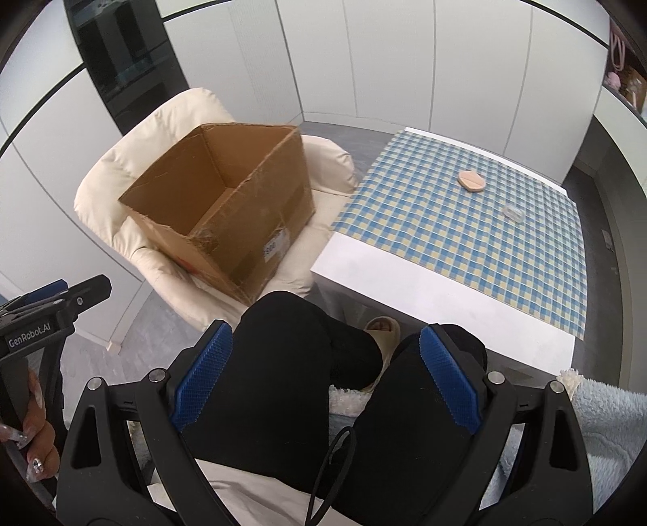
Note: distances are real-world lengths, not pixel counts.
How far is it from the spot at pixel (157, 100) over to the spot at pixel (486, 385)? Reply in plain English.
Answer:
Roughly 47.6 inches in a straight line.
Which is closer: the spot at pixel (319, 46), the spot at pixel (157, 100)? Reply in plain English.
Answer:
It looks like the spot at pixel (157, 100) is nearer.
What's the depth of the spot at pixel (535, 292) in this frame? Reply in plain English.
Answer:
It's 13.5 inches away.
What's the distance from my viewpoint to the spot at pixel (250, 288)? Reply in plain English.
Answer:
Somewhere near 17.3 inches.
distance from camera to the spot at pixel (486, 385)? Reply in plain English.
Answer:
I'd estimate 2.5 inches.
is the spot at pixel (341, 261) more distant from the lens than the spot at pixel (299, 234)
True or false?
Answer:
false
